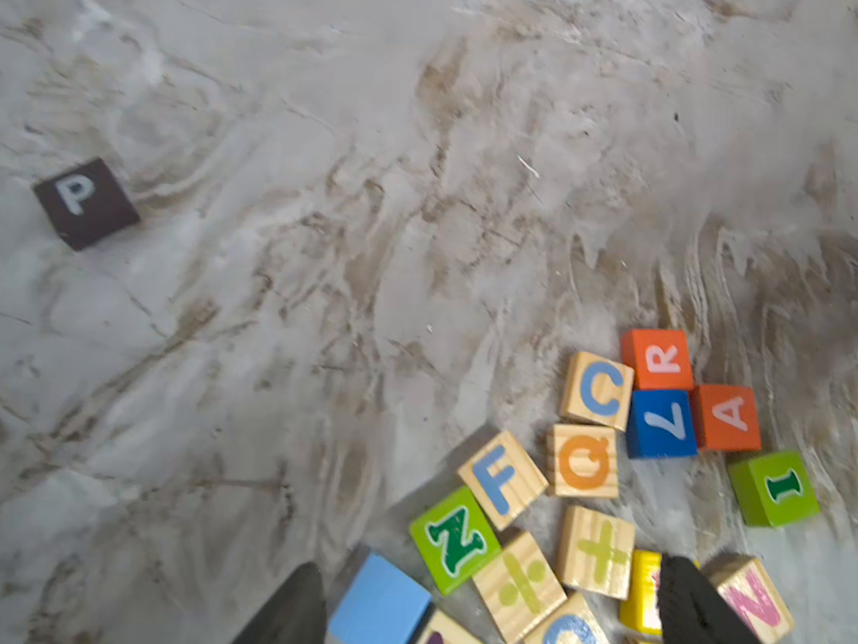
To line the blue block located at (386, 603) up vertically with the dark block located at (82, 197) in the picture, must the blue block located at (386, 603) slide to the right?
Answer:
no
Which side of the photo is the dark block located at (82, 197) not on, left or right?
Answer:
right
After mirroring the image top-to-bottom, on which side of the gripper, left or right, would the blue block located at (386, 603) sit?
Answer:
left
